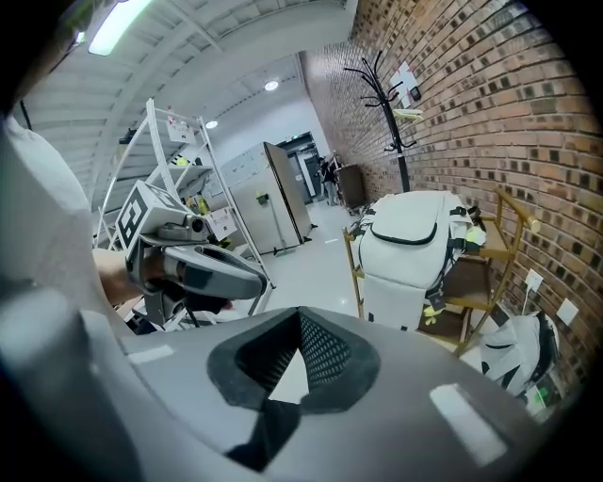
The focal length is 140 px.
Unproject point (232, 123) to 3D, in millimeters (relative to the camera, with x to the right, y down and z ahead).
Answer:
(-2739, -4672, 4502)

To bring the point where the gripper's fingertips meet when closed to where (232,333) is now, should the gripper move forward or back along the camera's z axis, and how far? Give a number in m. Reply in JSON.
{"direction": "back", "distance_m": 0.048}

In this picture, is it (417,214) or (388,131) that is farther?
(388,131)

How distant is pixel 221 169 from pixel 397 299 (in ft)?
8.890

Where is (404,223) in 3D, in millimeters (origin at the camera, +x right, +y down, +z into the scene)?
(365, -54, 429)

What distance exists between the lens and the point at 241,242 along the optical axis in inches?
99.92

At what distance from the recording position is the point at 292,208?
2300mm

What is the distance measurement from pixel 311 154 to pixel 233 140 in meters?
3.238

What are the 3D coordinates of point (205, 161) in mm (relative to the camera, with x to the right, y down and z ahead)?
(-3259, -2692, 4047)

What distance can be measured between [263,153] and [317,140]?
3862 mm

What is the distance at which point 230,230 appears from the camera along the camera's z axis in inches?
43.95

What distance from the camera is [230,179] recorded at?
2117mm

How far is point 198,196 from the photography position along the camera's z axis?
975 mm

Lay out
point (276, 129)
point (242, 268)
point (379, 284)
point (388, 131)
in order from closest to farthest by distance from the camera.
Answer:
point (242, 268), point (379, 284), point (388, 131), point (276, 129)

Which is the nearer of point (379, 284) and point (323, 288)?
point (379, 284)

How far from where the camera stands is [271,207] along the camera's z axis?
7.225 feet

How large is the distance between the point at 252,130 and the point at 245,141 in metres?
0.517

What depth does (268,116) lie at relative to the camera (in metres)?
4.374

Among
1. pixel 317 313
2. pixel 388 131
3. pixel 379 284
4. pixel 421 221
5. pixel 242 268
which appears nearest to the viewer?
pixel 317 313

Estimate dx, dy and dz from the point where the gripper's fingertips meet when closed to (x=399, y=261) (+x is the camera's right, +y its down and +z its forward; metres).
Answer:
(0.334, 0.020, 0.300)

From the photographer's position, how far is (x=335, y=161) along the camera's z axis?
12.215ft

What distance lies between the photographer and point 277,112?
4.309 metres

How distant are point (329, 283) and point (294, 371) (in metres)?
0.841

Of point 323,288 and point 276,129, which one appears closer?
point 323,288

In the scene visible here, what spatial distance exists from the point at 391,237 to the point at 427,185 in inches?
41.10

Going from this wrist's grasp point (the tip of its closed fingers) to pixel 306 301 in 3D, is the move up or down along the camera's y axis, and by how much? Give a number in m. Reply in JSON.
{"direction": "down", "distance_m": 0.526}

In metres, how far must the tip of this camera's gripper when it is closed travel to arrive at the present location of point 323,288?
1.327
